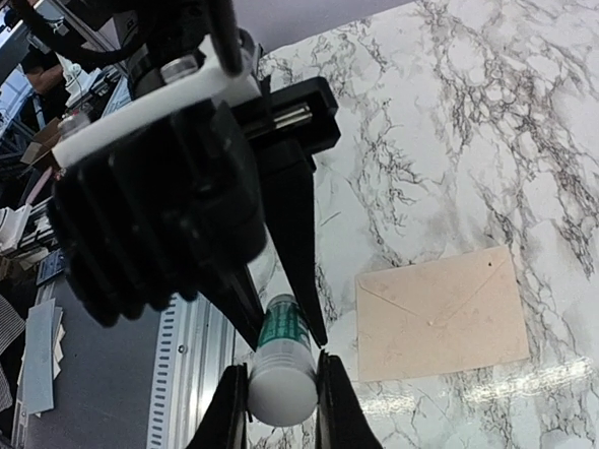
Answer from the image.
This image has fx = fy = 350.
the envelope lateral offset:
162 millimetres to the right
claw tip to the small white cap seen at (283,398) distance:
10 millimetres
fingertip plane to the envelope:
148 millimetres
